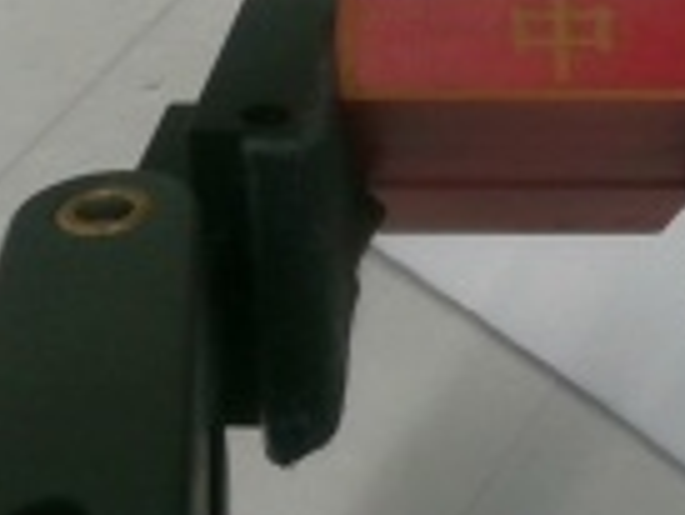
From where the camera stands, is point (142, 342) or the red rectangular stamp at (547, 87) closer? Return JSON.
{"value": "point (142, 342)"}

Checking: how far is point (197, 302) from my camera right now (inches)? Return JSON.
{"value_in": 2.8}

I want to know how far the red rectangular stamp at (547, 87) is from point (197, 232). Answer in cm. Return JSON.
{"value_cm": 3.4}

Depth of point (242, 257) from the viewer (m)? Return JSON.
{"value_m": 0.084}

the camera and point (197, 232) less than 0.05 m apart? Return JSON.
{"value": false}

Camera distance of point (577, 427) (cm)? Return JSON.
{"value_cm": 16.6}

